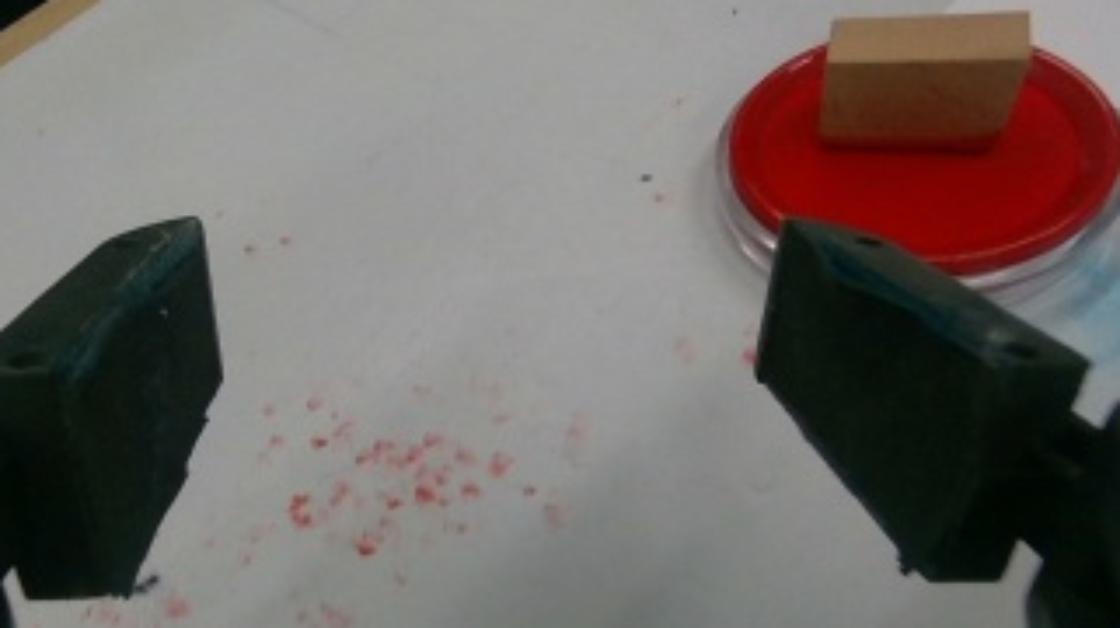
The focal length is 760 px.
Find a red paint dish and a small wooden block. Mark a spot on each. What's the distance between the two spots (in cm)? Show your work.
Red paint dish: at (992, 211), depth ≈ 15.3 cm
Small wooden block: at (926, 75), depth ≈ 15.1 cm
Offset across the image ≈ 3.1 cm
Depth offset = 15.3 - 15.1 = 0.2 cm
Distance = √(offset across the image² + depth offset²) = √(3.1² + 0.2²) = 3.1 cm
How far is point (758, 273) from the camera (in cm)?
17.5
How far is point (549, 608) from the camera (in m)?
0.14
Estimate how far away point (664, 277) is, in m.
0.18
